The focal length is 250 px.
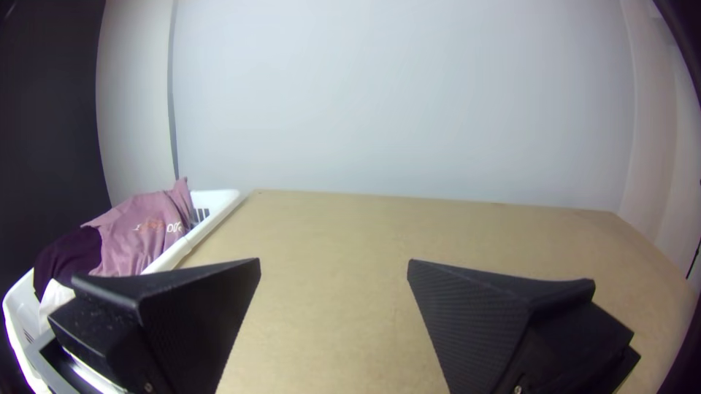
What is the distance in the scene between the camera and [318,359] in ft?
0.583

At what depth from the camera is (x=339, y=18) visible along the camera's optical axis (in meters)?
0.518

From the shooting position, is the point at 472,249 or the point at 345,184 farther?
the point at 345,184

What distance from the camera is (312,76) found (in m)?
0.588

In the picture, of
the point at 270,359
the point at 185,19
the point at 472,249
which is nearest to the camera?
the point at 270,359

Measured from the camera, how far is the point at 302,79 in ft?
1.948

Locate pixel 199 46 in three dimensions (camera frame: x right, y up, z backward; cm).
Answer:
(-40.5, 47.4, -58.0)

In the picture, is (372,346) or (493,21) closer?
(372,346)

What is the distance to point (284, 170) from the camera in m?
0.700

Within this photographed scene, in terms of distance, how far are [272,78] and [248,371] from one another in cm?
64.8

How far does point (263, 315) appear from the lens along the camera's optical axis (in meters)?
0.219

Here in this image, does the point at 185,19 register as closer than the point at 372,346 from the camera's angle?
No

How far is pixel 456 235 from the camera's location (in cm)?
36.1

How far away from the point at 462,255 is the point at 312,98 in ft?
1.671

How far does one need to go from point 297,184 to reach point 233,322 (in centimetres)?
64.3

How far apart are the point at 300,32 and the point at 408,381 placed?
0.714 meters

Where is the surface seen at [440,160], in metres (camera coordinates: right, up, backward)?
(0.289, 0.110, -0.626)

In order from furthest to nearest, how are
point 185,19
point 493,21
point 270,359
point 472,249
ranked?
point 185,19 → point 493,21 → point 472,249 → point 270,359

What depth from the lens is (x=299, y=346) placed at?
188mm

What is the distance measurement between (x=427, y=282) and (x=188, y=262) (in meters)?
0.300

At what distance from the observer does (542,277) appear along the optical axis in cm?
24.8

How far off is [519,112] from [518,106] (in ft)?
0.062

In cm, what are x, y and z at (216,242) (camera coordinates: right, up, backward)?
(-16.6, -5.8, -33.0)
